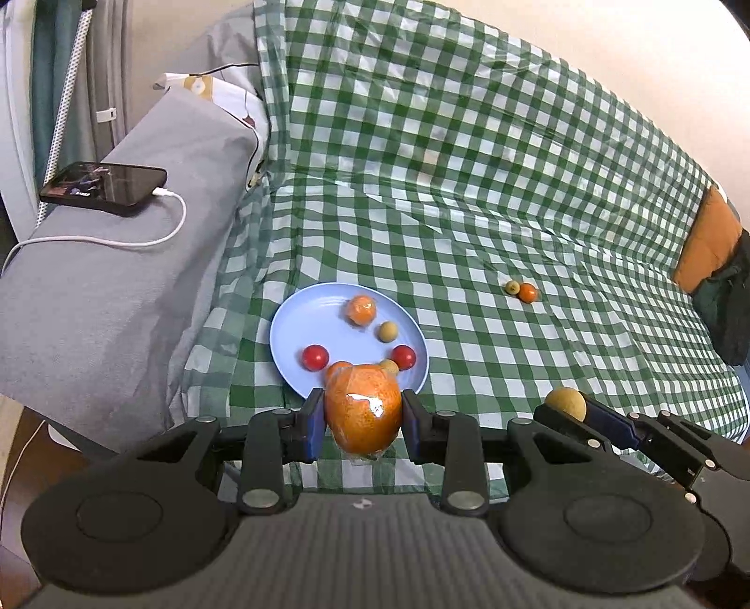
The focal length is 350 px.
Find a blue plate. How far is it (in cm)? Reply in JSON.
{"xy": [311, 318], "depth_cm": 45.0}
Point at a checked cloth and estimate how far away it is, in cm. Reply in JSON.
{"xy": [441, 159], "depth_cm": 71.9}
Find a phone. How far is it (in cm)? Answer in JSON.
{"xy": [118, 189], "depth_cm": 27.6}
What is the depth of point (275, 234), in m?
0.541
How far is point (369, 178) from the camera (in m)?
0.726
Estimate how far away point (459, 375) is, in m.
0.458
